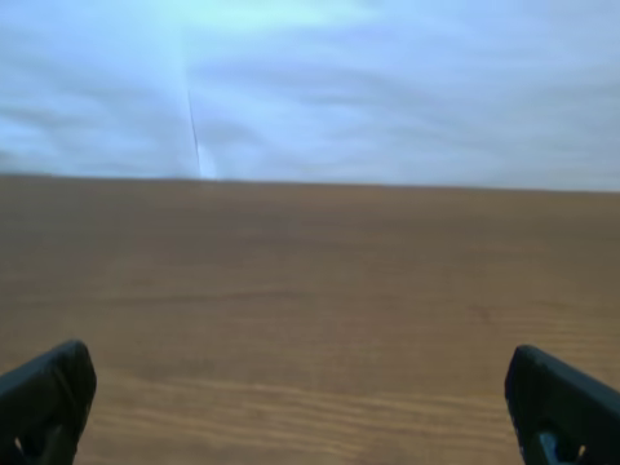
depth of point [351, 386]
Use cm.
Approx. 34 cm

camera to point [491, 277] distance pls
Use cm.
Approx. 47 cm

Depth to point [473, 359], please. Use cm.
Approx. 37 cm

